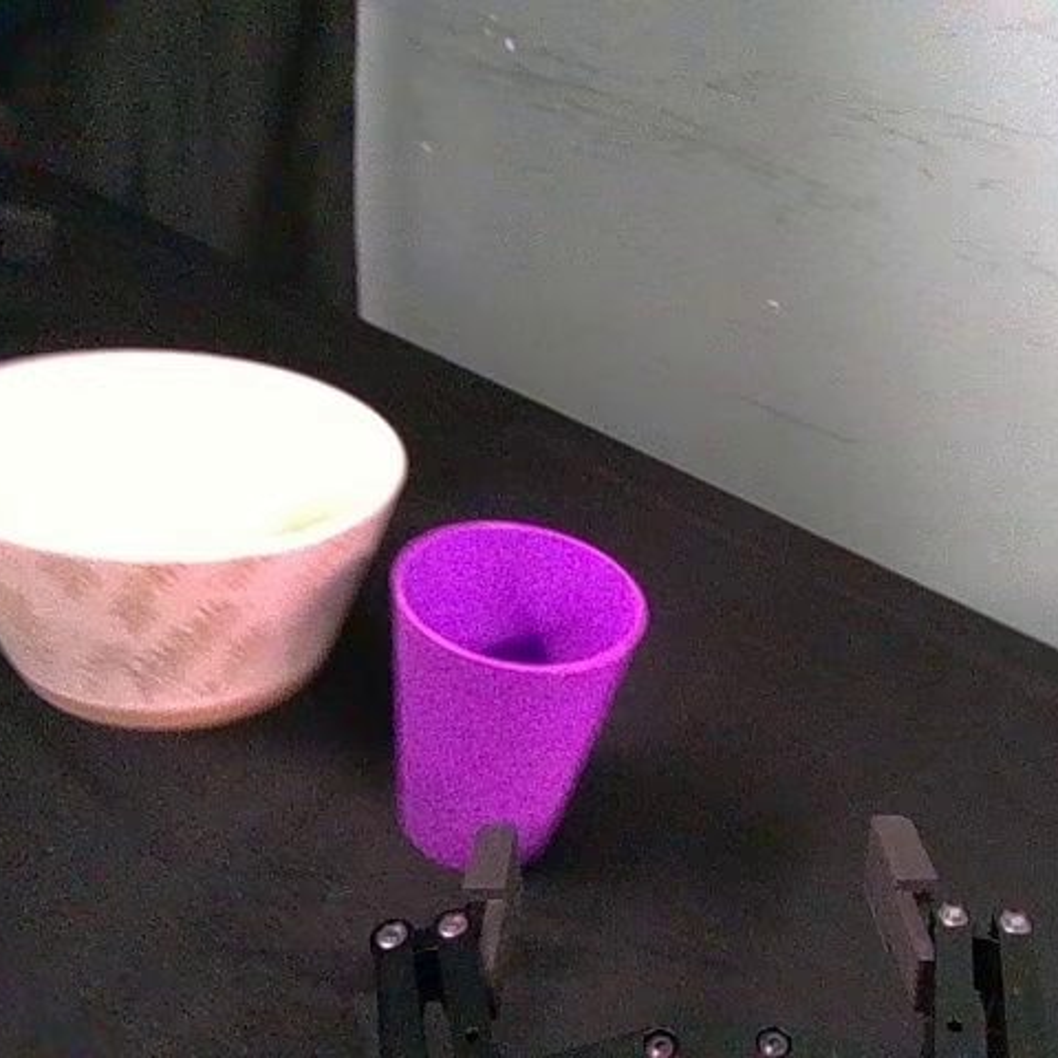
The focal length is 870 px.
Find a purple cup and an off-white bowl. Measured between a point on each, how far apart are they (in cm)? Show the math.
Purple cup: at (519, 622), depth ≈ 26.1 cm
Off-white bowl: at (157, 523), depth ≈ 31.5 cm
Difference across the image ≈ 14.3 cm
Depth difference = 31.5 - 26.1 = 5.4 cm
Total distance = sqrt(difference across the image^2 + depth difference^2) = sqrt(14.3^2 + 5.4^2) = 15.3 cm
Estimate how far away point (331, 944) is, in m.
0.221
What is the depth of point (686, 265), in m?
0.789
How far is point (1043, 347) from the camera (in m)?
0.663
